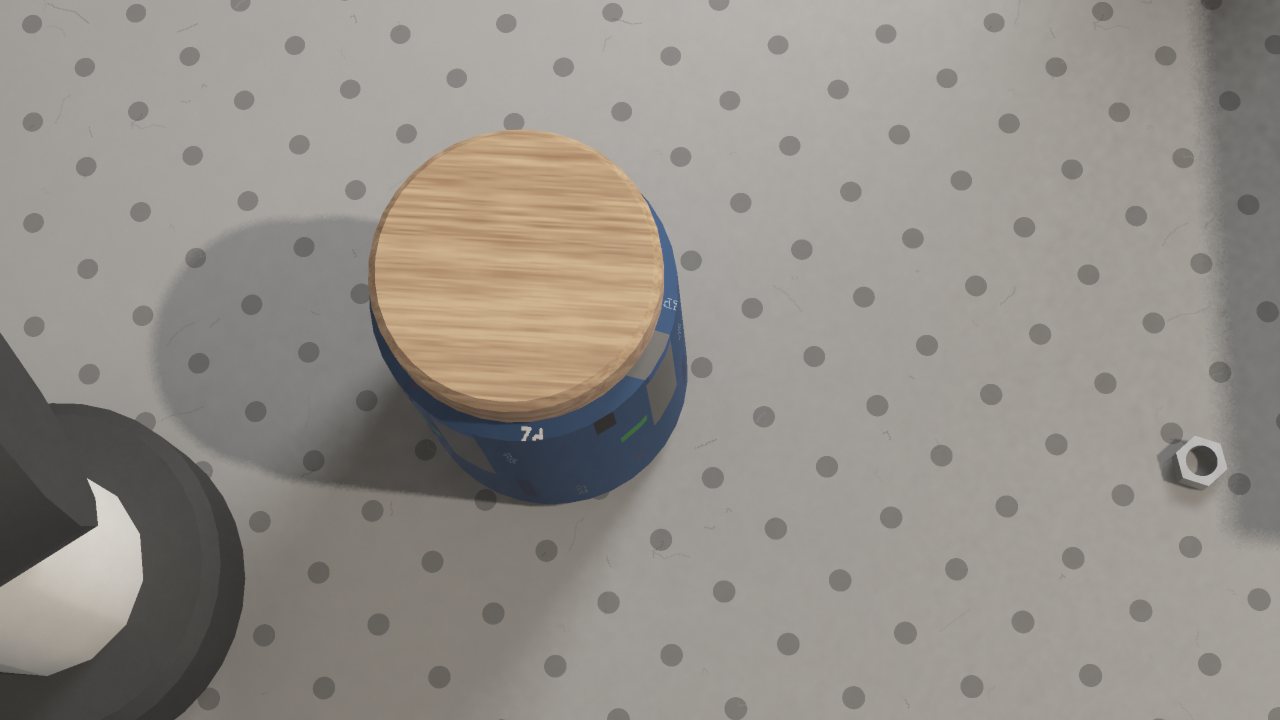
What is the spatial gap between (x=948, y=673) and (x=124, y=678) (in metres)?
0.226

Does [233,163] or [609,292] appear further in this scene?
[233,163]

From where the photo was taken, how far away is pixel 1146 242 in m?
0.569

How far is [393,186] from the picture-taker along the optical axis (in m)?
0.586

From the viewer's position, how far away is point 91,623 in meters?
0.499

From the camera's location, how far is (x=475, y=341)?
45.8 cm

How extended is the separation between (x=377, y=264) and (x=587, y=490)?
10.8cm

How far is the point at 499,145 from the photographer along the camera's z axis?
47.0 centimetres

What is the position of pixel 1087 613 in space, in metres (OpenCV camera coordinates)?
(0.126, 0.071, 0.542)

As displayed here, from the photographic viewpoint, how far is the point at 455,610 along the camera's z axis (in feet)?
1.811

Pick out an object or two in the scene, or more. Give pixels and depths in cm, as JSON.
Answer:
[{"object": "jar", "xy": [531, 314], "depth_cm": 45.9}]

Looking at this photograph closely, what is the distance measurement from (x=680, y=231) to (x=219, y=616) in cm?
17.4

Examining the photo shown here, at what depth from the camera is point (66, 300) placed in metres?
0.582

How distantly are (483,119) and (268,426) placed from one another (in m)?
0.114

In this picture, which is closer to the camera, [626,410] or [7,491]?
[7,491]

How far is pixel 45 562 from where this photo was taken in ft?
1.494

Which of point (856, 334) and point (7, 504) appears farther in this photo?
point (856, 334)

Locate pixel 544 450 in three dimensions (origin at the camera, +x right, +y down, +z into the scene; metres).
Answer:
(-0.024, 0.023, 0.483)
